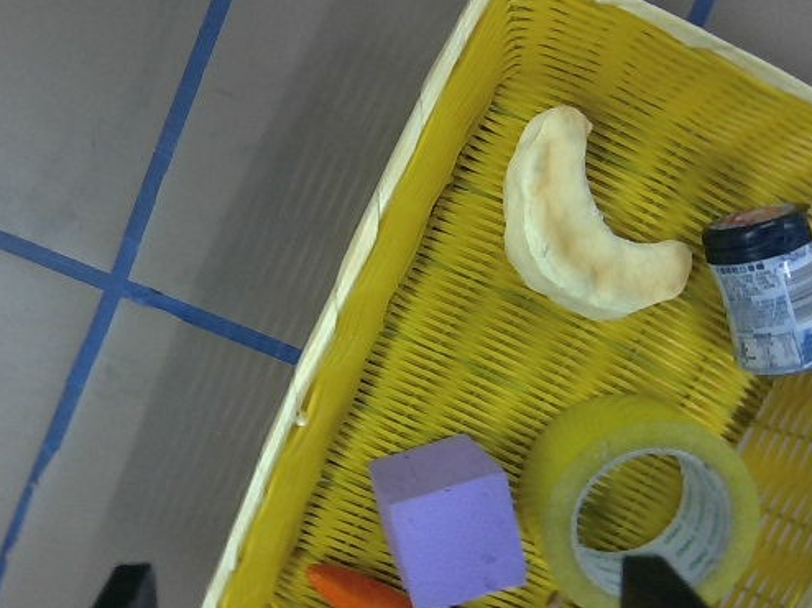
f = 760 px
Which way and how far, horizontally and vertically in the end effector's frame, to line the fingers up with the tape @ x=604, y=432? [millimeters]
right by 124mm / down by 30mm
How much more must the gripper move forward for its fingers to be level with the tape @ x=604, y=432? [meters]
around 0.220m
